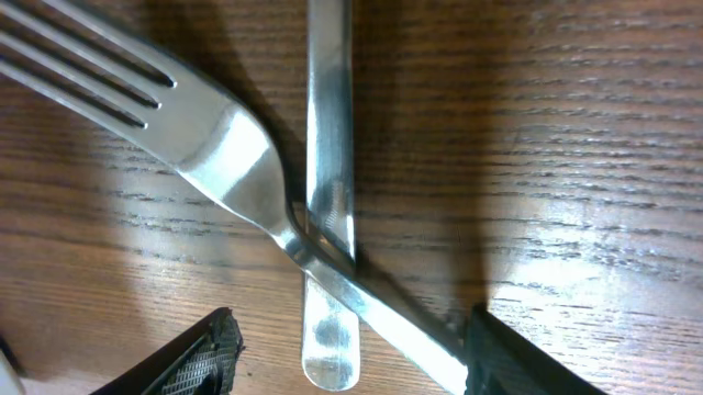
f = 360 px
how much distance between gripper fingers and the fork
About 0.062 m
